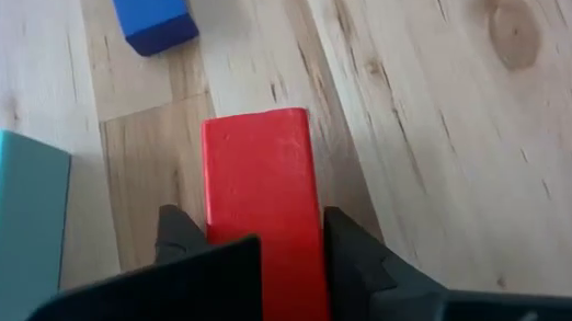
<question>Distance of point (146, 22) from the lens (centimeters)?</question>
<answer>Estimated at 12.0 cm.</answer>
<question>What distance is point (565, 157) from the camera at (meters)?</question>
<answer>It's 0.114 m away.</answer>
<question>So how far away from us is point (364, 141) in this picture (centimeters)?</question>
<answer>11.9 cm, roughly.</answer>
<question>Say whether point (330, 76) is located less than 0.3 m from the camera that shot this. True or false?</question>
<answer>true</answer>
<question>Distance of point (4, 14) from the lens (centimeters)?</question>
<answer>14.0 cm.</answer>
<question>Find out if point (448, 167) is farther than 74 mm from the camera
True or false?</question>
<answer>true</answer>
